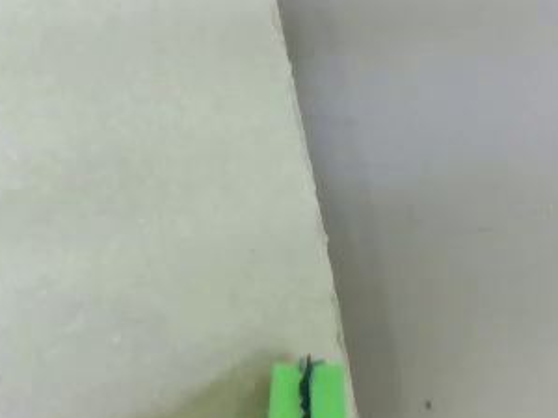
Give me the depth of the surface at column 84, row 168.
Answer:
5.0 inches
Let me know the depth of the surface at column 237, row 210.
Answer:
5.6 inches
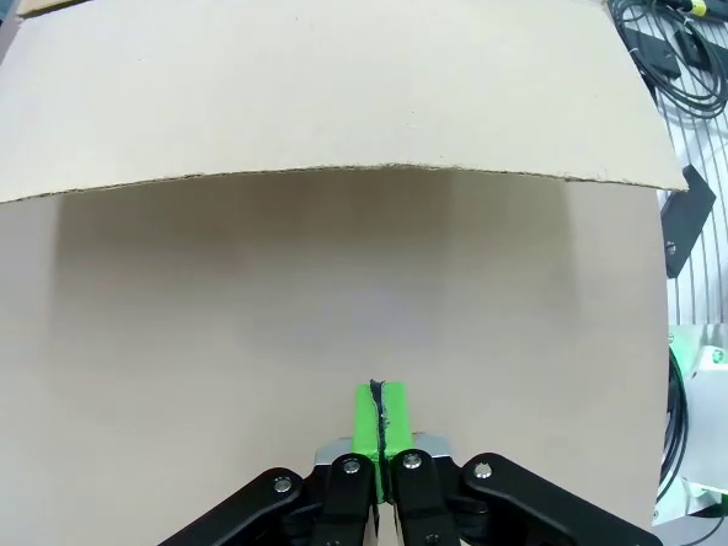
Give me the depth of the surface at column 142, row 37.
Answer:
6.4 inches
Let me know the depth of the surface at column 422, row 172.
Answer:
11.1 inches
